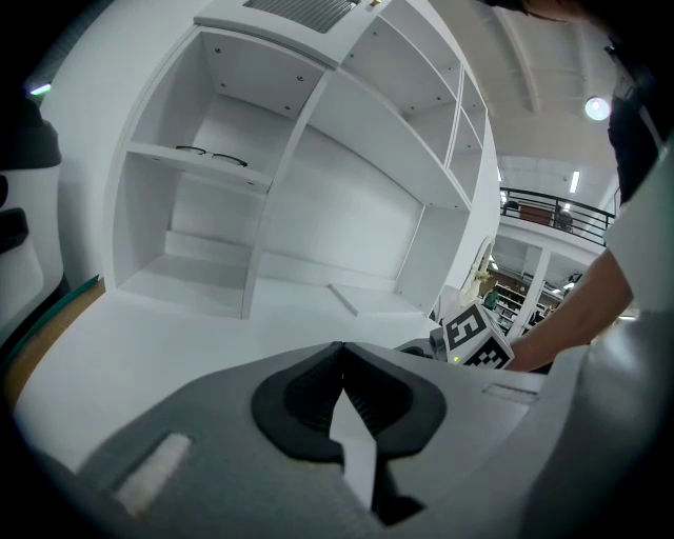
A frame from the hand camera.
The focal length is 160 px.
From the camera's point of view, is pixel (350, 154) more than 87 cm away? nope
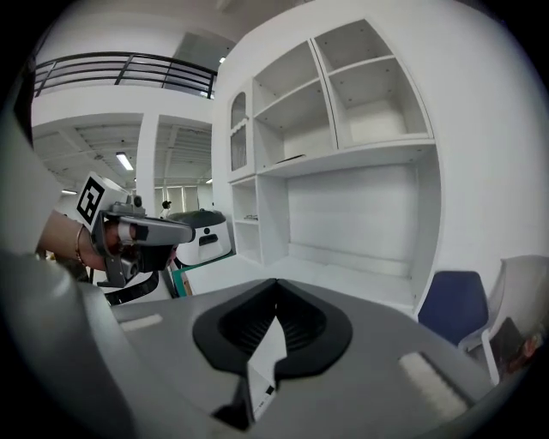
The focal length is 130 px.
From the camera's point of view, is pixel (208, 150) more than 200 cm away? yep
